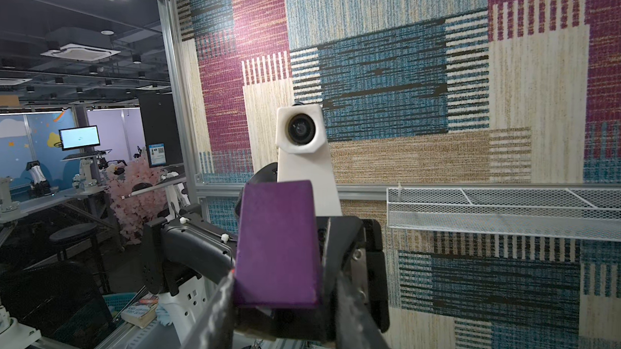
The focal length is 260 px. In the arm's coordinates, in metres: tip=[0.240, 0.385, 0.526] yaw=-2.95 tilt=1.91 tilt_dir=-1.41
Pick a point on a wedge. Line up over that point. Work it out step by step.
Wedge: at (278, 249)
Where the gripper would land: (281, 292)
Gap right in the image ≈ 0.001 m
Gap up in the image ≈ 0.004 m
Image right, in the arm's axes = (cos(yaw), sin(yaw)) = (cos(-2.95), sin(-2.95)) = (-0.982, -0.190)
Image up, in the arm's axes = (-sin(yaw), cos(yaw)) = (0.190, -0.982)
Move = gap right × image right + gap up × image up = 0.001 × (-0.982, -0.190) + 0.004 × (0.190, -0.982) = (0.000, -0.004) m
New position = tip + move = (0.240, 0.385) + (0.000, -0.004) = (0.240, 0.381) m
Length of the move = √(0.000² + (-0.004)²) = 0.004 m
Lined up before the move (within 0.02 m)? 0.004 < 0.02, so yes
